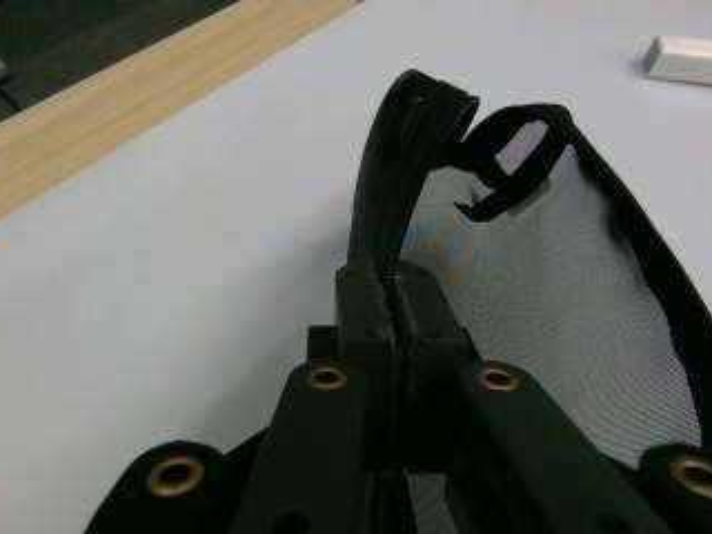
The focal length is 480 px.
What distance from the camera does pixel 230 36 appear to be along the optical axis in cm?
35.5

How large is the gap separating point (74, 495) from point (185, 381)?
0.054 metres

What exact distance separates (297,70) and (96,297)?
7.29 inches

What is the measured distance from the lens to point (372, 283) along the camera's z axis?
98 mm

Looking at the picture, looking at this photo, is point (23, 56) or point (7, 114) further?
point (23, 56)

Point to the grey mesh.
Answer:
(544, 292)

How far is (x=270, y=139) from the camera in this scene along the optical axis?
27.1cm

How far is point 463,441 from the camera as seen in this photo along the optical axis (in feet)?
0.230

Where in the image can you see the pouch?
(588,310)

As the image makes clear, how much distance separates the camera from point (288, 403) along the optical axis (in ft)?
0.214

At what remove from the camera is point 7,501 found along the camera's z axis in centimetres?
16.6

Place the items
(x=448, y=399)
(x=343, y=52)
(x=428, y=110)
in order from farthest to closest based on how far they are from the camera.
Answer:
(x=343, y=52) > (x=428, y=110) > (x=448, y=399)

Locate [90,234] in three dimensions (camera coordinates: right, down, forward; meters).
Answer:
(-0.130, -0.016, 0.230)

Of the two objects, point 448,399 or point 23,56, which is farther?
point 23,56

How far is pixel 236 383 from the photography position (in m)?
0.195

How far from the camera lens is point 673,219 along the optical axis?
254 mm

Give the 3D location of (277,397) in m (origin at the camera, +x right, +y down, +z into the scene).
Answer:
(-0.032, 0.052, 0.192)

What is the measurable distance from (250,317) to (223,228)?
0.052m

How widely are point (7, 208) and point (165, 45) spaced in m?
0.167
